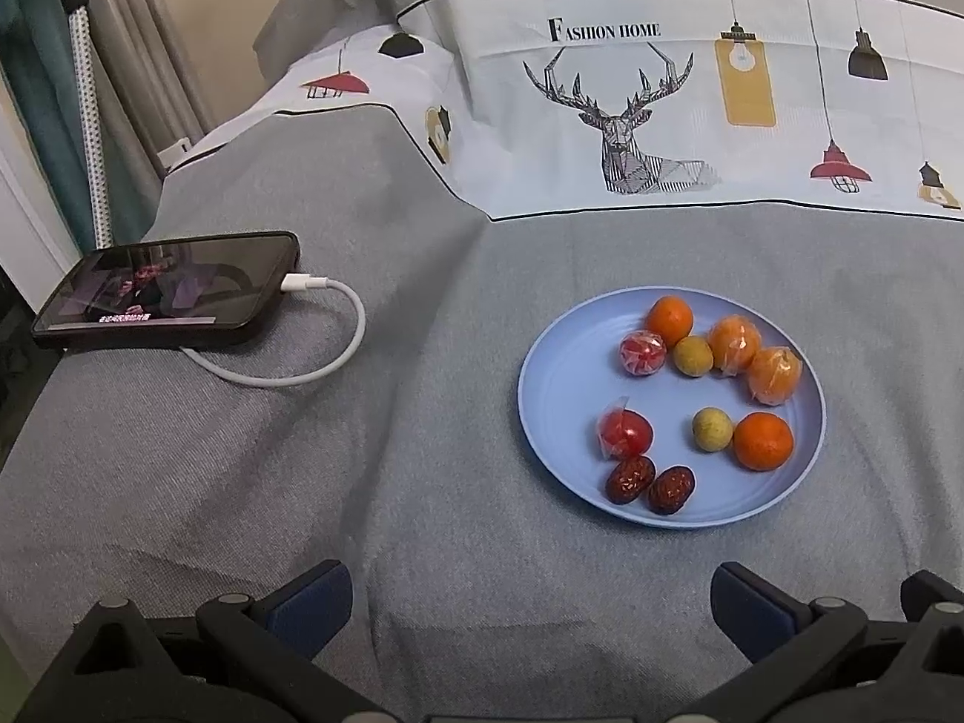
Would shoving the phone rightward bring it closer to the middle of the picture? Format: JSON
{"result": "yes"}
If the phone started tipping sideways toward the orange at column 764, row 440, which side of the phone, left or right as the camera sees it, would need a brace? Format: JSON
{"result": "right"}
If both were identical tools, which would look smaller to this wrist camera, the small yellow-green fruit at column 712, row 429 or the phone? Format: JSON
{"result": "the small yellow-green fruit"}
